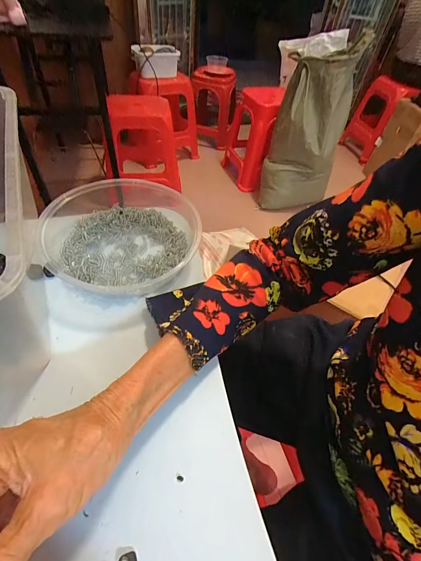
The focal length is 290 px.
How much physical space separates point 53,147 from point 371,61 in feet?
7.465

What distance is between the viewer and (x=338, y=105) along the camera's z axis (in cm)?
137.5

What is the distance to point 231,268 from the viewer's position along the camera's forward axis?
0.968ft

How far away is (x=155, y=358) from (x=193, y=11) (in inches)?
91.35

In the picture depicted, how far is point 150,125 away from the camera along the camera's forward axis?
1.358 meters

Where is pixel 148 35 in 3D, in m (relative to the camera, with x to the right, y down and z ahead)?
(-0.360, -1.433, 1.671)

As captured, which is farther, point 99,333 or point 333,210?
point 99,333

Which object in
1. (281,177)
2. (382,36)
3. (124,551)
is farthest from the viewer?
(382,36)

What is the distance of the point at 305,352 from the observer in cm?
41.7

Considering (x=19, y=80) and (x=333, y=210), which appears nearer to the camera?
(x=333, y=210)

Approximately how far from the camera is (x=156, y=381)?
222 mm

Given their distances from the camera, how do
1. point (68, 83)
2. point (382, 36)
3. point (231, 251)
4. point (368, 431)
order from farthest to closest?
point (382, 36) > point (68, 83) > point (231, 251) > point (368, 431)

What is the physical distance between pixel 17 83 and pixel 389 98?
2.277 m

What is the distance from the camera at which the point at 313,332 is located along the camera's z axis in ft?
1.401

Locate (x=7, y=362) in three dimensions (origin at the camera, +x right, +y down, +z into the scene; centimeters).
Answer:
(-18.7, 7.5, 26.3)

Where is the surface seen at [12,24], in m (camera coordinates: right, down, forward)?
(-0.658, -0.852, 0.951)

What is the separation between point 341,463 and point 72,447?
1.015ft

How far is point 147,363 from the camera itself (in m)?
0.219

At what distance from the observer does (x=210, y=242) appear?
109.0 centimetres

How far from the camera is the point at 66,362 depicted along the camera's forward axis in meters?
0.274

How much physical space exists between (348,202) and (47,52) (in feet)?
4.754

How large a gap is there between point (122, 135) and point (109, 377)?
5.259ft

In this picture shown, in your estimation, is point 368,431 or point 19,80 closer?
point 368,431
